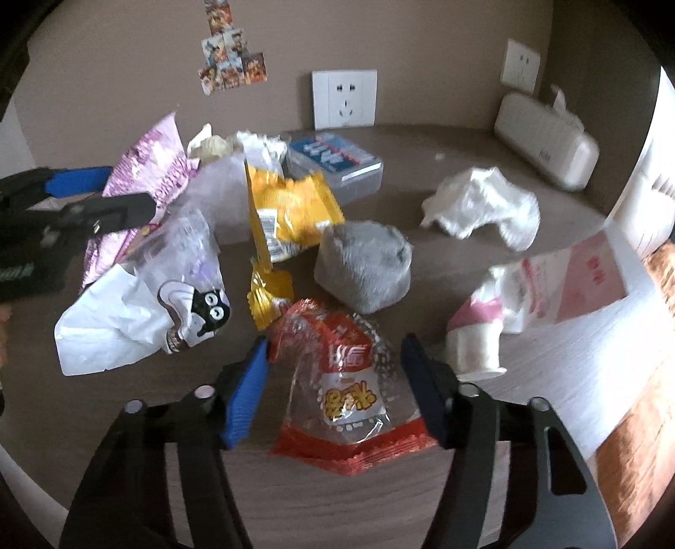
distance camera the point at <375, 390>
0.111m

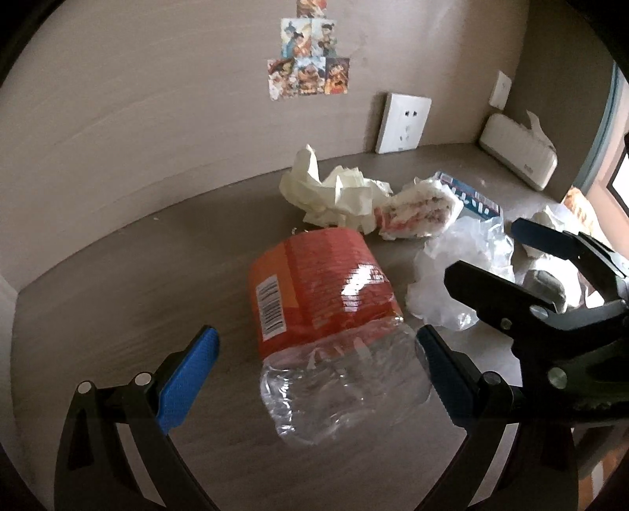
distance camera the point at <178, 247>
0.173m

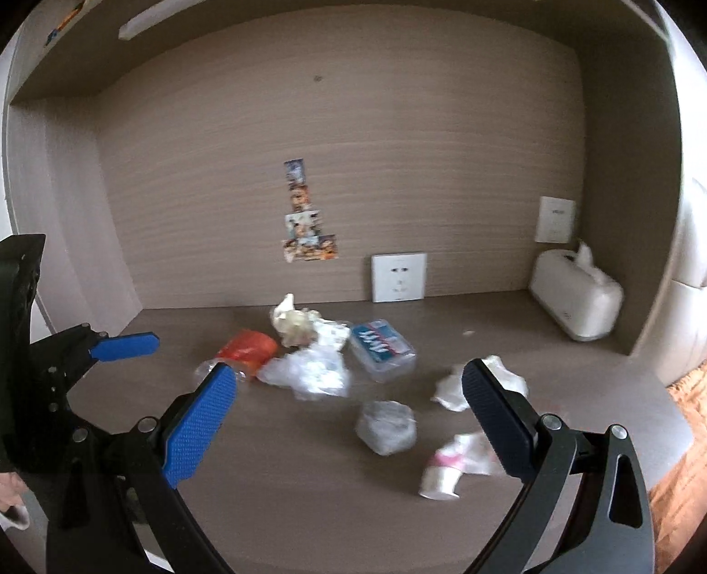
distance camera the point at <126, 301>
0.449m

